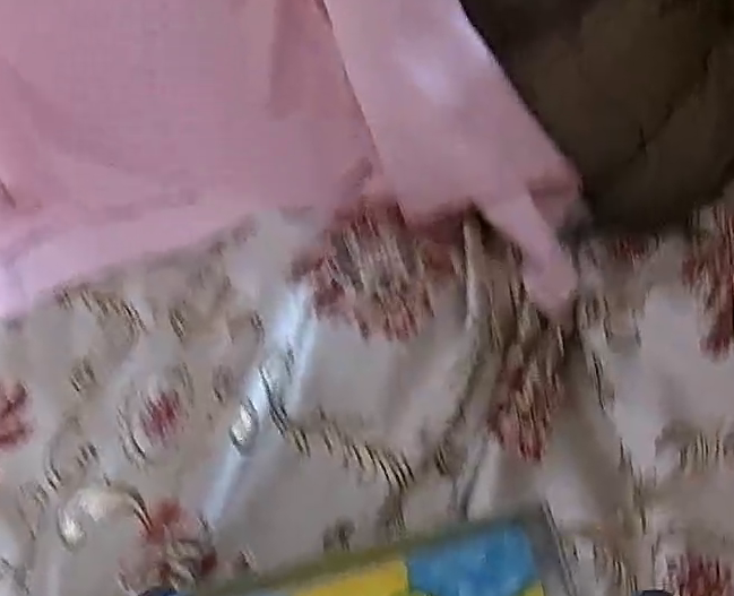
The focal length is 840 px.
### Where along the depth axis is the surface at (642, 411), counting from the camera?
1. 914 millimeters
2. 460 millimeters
2. 460 millimeters

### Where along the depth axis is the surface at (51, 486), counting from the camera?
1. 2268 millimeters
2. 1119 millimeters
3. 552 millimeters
3. 552 millimeters

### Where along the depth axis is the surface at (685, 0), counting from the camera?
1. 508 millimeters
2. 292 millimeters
1. 508 millimeters

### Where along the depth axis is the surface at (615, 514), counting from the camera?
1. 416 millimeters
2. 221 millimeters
1. 416 millimeters

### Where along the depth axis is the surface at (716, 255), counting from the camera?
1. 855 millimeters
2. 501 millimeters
2. 501 millimeters

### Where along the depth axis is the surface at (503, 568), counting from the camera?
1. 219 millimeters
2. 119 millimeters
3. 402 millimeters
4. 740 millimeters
3. 402 millimeters

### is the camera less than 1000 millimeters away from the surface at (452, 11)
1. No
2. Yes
2. Yes

